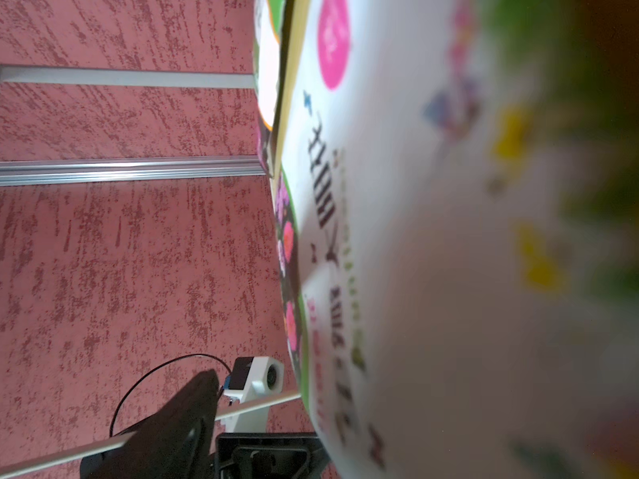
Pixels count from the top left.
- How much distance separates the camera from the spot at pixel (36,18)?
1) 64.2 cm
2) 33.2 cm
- 2) 33.2 cm
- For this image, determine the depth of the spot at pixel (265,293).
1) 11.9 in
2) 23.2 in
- 2) 23.2 in
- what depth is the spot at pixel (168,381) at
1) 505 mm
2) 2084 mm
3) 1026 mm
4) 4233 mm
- 1) 505 mm
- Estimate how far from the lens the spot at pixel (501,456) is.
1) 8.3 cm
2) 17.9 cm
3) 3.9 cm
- 3) 3.9 cm
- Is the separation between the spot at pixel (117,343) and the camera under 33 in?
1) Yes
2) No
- 1) Yes
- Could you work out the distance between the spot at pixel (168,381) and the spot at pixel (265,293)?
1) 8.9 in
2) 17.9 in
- 1) 8.9 in
